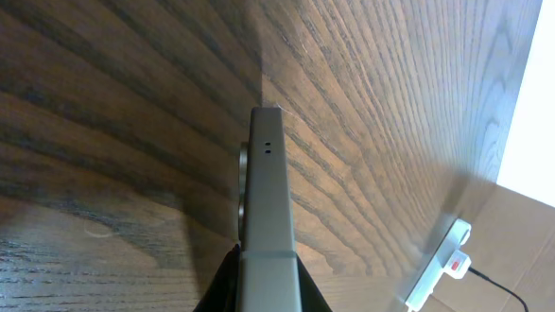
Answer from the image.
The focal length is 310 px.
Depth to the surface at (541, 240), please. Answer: Around 88.6 centimeters
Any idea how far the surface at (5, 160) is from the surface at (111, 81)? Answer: Around 2.6 centimeters
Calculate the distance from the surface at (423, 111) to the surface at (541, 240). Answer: Around 97.4 centimeters
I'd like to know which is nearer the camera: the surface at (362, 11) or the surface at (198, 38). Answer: The surface at (198, 38)
